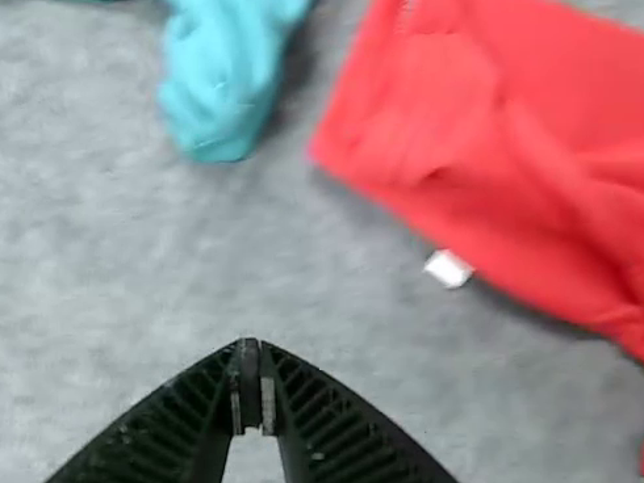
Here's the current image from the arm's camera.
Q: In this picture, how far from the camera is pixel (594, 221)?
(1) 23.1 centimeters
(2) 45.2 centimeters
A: (1)
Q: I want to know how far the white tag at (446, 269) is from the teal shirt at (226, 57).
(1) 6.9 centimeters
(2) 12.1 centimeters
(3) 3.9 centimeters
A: (2)
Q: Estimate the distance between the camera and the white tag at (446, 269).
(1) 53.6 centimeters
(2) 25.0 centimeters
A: (2)
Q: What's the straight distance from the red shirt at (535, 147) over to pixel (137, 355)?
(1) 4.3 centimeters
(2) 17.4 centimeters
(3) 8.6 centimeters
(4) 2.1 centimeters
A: (2)
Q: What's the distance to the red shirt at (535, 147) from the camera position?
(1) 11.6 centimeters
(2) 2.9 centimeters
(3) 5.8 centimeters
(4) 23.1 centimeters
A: (4)
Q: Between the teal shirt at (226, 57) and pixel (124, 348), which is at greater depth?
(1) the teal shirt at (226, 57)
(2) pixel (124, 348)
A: (2)
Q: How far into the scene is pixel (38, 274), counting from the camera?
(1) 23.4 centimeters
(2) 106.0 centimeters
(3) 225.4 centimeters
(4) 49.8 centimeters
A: (1)
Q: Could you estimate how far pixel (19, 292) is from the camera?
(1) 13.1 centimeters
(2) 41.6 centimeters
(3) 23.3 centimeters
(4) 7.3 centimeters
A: (3)
